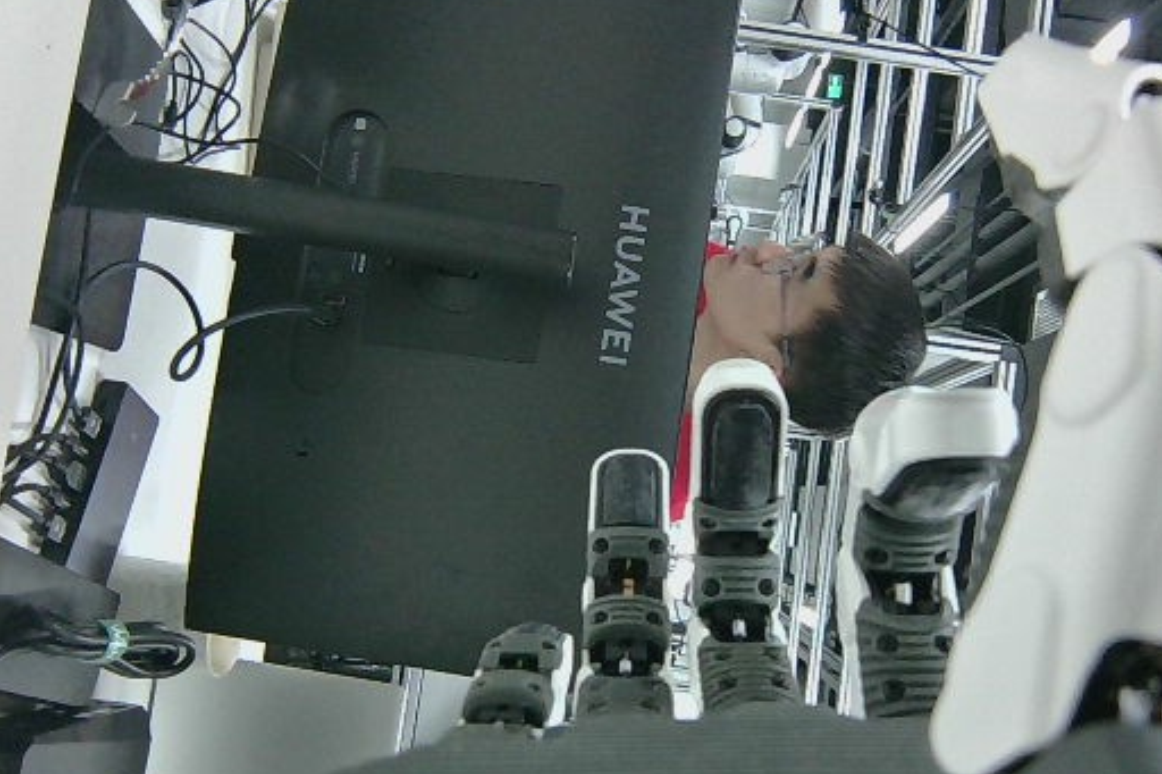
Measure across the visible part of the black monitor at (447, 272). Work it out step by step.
True size ~ 31.7 cm
Endpoints: (239, 242), (692, 309)
Apparent size = sqrt((692 - 239)**2 + (309 - 242)**2) = 458 px
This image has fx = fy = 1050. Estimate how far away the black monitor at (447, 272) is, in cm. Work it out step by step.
Distance from the camera = focal length * true size / apparent size = 1050 * 31.7 / 458 = 72.7 cm
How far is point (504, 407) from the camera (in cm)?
68.7
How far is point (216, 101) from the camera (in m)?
0.857
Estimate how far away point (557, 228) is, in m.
0.638
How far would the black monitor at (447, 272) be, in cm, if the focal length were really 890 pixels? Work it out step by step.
Distance from the camera = focal length * true size / apparent size = 890 * 31.7 / 458 = 61.6 cm
